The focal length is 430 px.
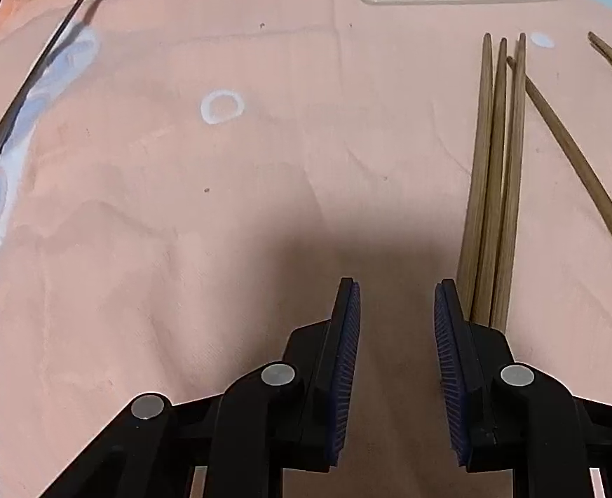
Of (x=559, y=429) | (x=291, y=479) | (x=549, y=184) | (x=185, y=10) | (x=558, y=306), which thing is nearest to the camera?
(x=559, y=429)

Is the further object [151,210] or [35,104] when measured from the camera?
[35,104]

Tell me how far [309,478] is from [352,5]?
303 mm

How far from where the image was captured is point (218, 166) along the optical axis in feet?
0.68

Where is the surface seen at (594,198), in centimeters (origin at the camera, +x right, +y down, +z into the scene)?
(14.2, -2.2, 17.9)

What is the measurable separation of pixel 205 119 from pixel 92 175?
7.0cm

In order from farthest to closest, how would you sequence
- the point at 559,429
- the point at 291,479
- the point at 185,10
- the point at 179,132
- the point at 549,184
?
1. the point at 185,10
2. the point at 179,132
3. the point at 549,184
4. the point at 291,479
5. the point at 559,429

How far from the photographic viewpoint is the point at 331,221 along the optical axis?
0.610 ft

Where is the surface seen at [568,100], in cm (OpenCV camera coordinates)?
(16.1, -9.0, 21.9)

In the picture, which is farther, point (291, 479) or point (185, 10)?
point (185, 10)

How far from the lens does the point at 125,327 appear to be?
0.541 feet

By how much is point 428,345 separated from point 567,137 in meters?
0.14

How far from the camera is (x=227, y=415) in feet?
0.24

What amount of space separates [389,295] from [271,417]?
0.10m

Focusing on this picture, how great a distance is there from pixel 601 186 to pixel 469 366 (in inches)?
6.41

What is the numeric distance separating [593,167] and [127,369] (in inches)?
9.55

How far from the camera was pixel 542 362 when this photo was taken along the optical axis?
0.14 metres

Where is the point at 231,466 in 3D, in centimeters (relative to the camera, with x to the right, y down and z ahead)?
(-1.3, 3.4, 6.2)

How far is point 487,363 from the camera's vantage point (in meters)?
0.08

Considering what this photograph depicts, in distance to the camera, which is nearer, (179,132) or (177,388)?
(177,388)

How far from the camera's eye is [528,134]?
20.5cm

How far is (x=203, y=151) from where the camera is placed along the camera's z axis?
8.38 inches

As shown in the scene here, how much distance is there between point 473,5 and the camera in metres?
0.29
